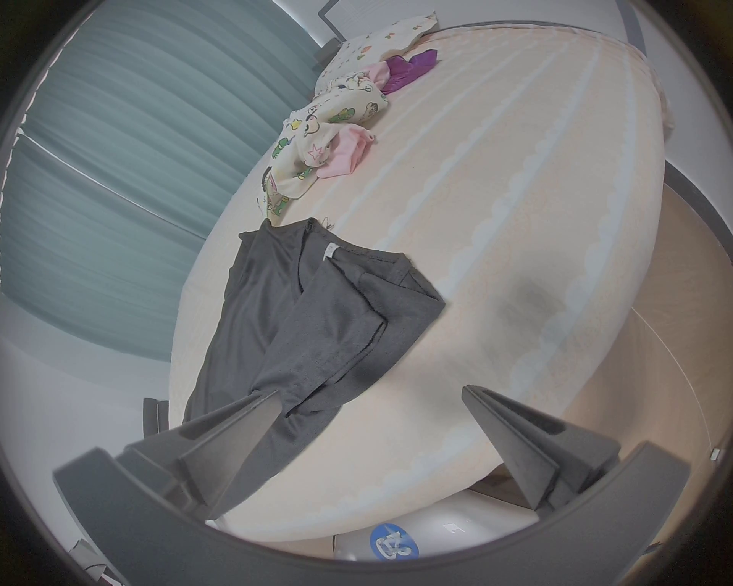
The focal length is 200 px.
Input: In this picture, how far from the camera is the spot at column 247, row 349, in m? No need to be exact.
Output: Approx. 0.25 m
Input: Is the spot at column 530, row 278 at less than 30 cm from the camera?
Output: Yes
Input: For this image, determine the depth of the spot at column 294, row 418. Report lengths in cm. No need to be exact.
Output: Approx. 16 cm
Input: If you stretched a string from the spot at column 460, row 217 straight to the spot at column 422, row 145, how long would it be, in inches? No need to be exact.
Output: Approx. 5 in
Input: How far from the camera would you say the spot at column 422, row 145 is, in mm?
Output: Approx. 202 mm
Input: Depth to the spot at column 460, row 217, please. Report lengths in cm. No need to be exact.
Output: Approx. 15 cm
